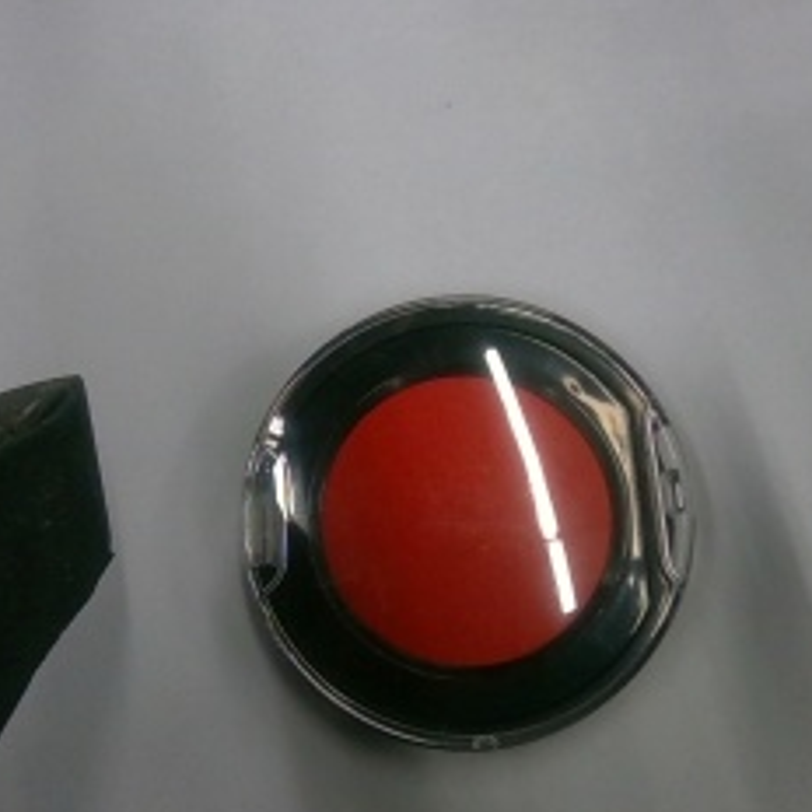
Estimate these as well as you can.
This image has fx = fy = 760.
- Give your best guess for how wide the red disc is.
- 39 mm
